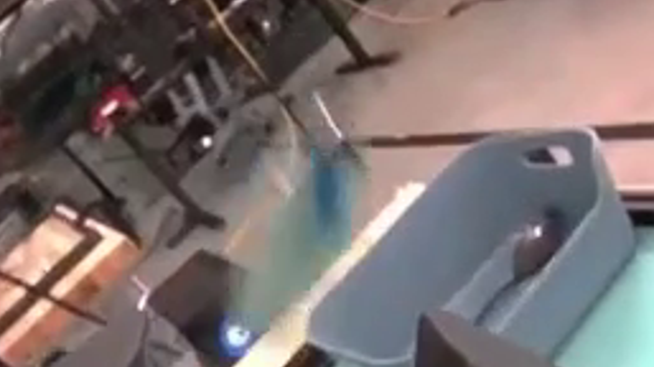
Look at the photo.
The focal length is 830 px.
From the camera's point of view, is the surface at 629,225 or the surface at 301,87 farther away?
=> The surface at 301,87
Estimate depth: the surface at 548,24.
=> About 11.7 ft
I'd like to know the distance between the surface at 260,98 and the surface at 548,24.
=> About 6.1 ft
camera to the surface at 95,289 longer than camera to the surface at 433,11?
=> No
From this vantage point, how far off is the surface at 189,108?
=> About 15.6 ft
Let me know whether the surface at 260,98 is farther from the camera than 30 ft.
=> No
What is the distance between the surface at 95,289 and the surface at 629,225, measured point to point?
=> About 4.0 ft
